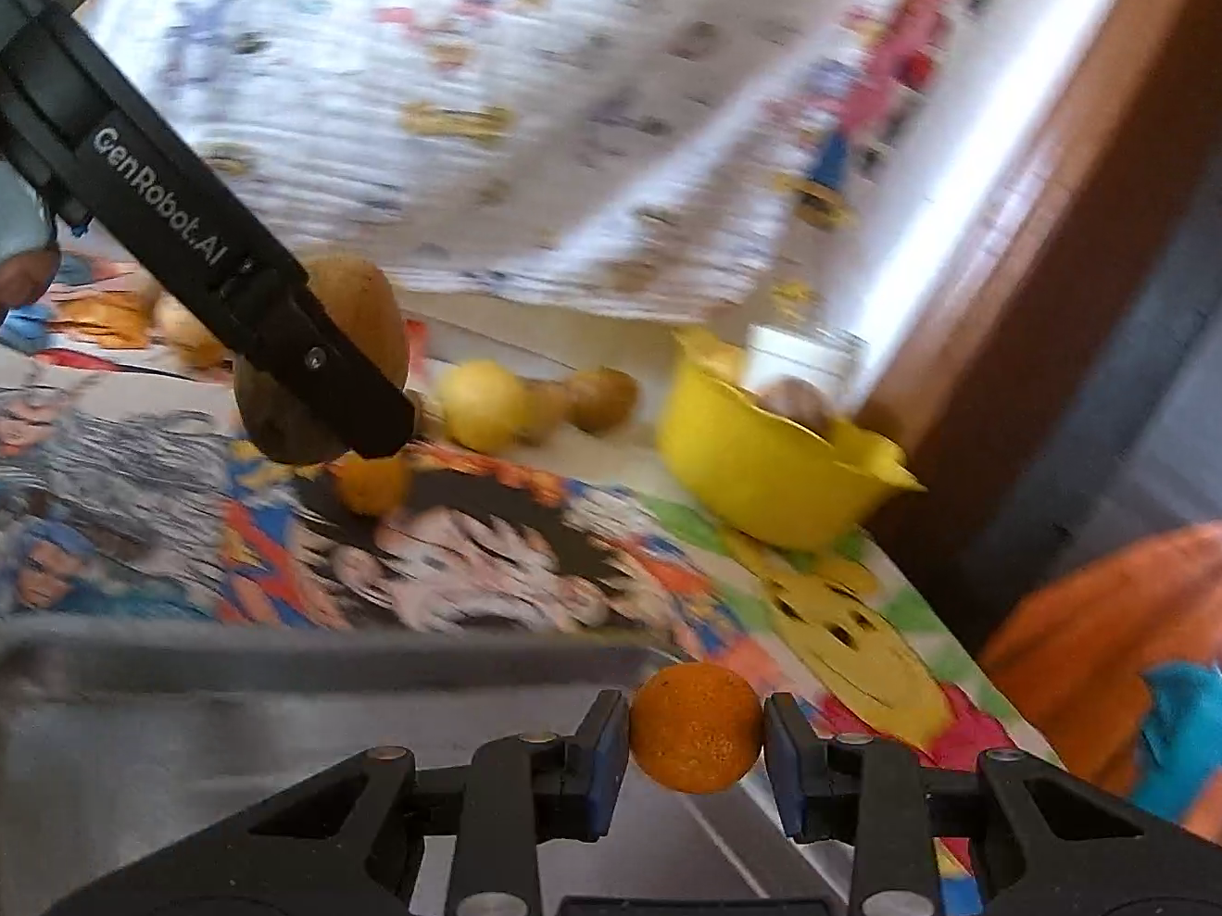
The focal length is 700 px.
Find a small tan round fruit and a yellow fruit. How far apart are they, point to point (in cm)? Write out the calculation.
Small tan round fruit: pixel (603, 396), depth ~ 51.7 cm
Yellow fruit: pixel (485, 400), depth ~ 38.8 cm
Offset in the image plane ~ 6.0 cm
Depth offset = 51.7 - 38.8 = 12.9 cm
Straight-line distance = sqrt(offset in the image plane**2 + depth offset**2) = sqrt(6.0**2 + 12.9**2) = 14.2 cm
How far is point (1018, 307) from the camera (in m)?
0.560
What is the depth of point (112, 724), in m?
0.142
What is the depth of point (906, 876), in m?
0.061
